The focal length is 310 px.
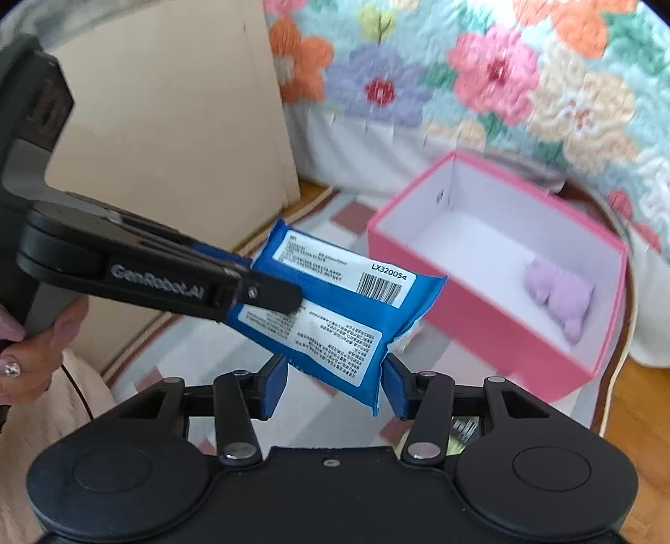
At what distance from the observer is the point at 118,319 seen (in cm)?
35.8

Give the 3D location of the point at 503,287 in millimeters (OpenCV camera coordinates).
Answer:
(231, -2, 375)

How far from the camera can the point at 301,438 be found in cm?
30.4

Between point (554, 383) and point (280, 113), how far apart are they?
492 mm

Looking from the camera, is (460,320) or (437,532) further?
(460,320)

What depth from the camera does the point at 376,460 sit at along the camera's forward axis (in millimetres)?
55

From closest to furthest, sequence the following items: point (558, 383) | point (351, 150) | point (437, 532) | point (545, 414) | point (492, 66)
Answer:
point (437, 532) < point (545, 414) < point (558, 383) < point (492, 66) < point (351, 150)

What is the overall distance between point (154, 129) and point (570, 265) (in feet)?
1.858

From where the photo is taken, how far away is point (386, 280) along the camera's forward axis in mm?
153

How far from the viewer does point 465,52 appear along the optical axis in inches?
12.61

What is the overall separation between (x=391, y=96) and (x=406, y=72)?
0.046 m

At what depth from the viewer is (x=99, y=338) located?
34.1 cm

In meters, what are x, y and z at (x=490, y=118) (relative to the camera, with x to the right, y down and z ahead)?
(0.232, -0.250, 0.363)

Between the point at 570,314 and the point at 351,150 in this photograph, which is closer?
the point at 570,314

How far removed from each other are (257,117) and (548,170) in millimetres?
421

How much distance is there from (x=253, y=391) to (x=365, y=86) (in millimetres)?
461

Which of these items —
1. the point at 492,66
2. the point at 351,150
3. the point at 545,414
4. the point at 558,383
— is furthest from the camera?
the point at 351,150

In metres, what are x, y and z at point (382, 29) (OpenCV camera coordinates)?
(0.069, -0.366, 0.320)

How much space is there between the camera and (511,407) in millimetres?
75

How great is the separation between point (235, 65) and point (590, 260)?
1.748 feet

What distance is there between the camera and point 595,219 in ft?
1.037

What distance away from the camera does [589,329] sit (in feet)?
0.910
